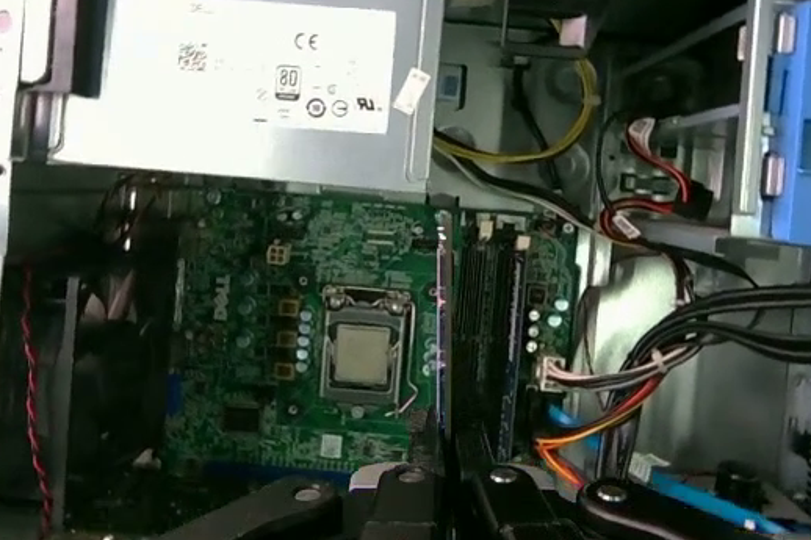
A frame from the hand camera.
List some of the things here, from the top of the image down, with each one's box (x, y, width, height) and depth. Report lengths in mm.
1. yellow cable: [435, 58, 165, 106]; 300 mm
2. green motherboard: [163, 182, 413, 292]; 350 mm
3. blue cable: [548, 405, 53, 47]; 329 mm
4. blue cable: [648, 471, 140, 64]; 329 mm

